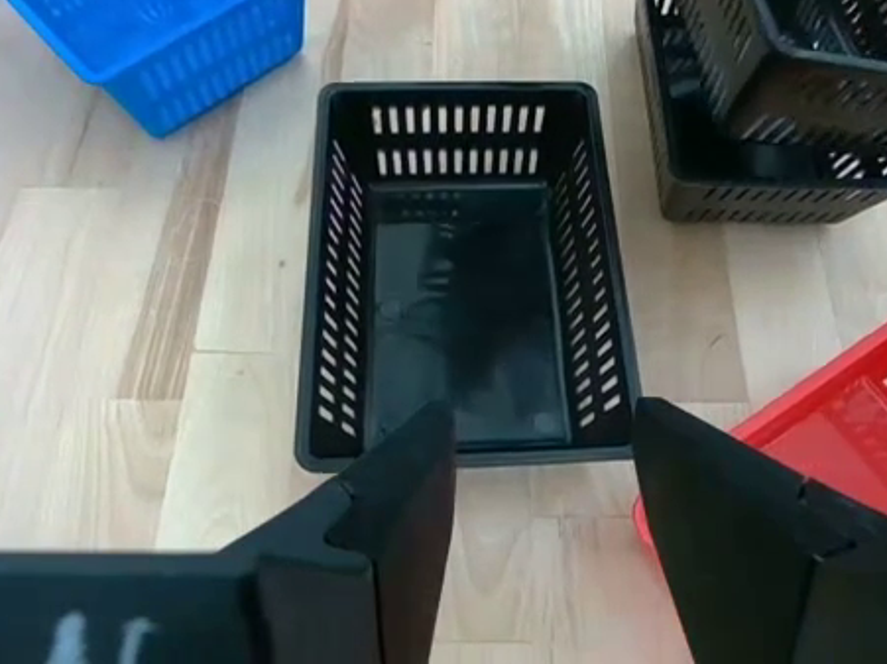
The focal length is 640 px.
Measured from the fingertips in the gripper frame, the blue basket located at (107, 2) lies 210 mm to the left, 93 mm up and 273 mm forward.
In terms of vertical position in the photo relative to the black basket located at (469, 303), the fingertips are further down.
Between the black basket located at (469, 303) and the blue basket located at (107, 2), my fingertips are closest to the black basket.
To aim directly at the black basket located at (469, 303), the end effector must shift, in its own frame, down.
